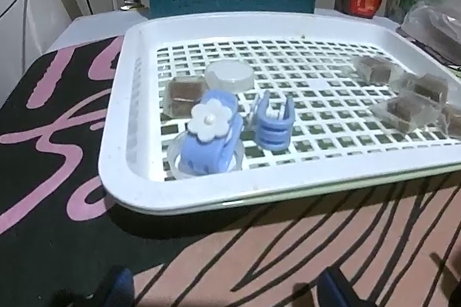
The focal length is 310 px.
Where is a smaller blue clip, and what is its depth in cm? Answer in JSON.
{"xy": [272, 124], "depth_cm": 16.8}
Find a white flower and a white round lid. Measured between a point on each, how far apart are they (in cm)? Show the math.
White flower: pixel (210, 120), depth ≈ 14.7 cm
White round lid: pixel (229, 77), depth ≈ 22.1 cm
Gap in the image plane ≈ 5.1 cm
Depth gap = 22.1 - 14.7 = 7.4 cm
Distance = √(gap in the image plane² + depth gap²) = √(5.1² + 7.4²) = 9.0 cm
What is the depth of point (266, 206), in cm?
16.8
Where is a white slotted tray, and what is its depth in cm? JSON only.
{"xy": [149, 195], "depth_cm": 12.5}
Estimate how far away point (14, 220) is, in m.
0.154
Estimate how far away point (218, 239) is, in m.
0.154
